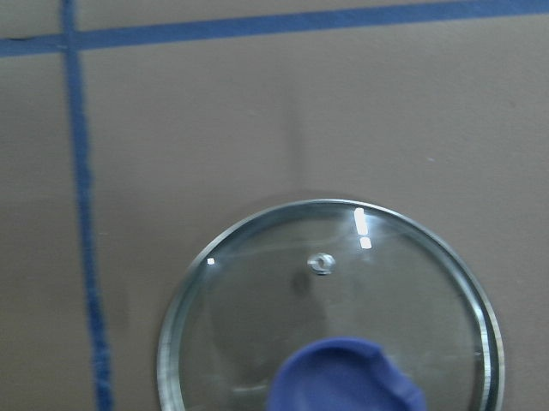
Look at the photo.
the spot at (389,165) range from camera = 21.1 centimetres
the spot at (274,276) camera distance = 20.9 centimetres
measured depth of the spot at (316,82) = 21.0 centimetres
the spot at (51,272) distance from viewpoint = 21.1 centimetres
